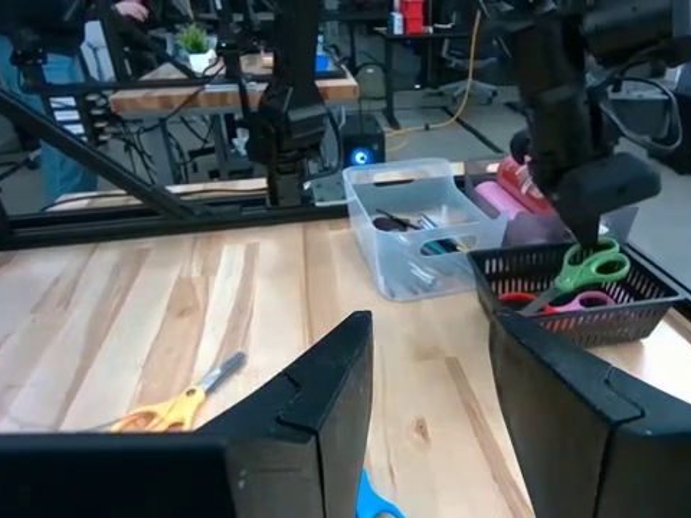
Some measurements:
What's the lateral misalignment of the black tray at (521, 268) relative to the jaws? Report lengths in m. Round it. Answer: 0.11 m right.
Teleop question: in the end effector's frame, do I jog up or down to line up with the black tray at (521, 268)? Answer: Shift down.
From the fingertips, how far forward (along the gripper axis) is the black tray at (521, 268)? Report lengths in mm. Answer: The black tray at (521, 268): 339 mm.
